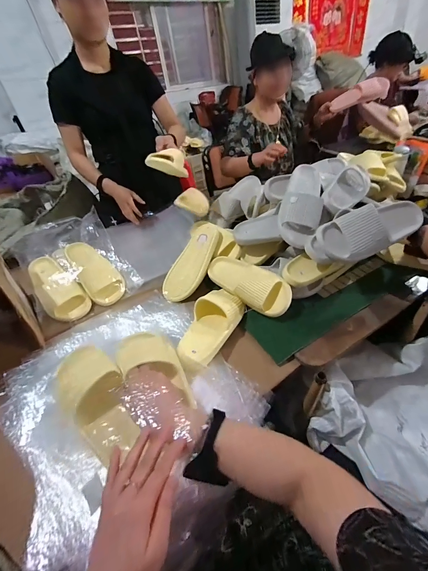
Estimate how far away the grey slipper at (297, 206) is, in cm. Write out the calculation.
Opposite edges: (312, 165), (292, 246)
True span across the line of sight: about 23.7 cm
Apparent span = sqrt((312 - 292)^2 + (246 - 165)^2) = 83 px
Focal length: about 270 px
Distance = focal length * true span / apparent span = 270 * 23.7 / 83 = 77.1 cm
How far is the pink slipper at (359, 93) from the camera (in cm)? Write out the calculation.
Opposite edges: (331, 103), (390, 84)
True span across the line of sight: about 30.8 cm
Apparent span = sqrt((390 - 331)^2 + (103 - 84)^2) = 62 px
Distance = focal length * true span / apparent span = 270 * 30.8 / 62 = 134.1 cm
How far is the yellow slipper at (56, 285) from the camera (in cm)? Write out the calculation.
Opposite edges: (34, 259), (78, 320)
True span across the line of sight: about 21.3 cm
Apparent span = sqrt((78 - 34)^2 + (320 - 259)^2) = 75 px
Distance = focal length * true span / apparent span = 270 * 21.3 / 75 = 76.7 cm
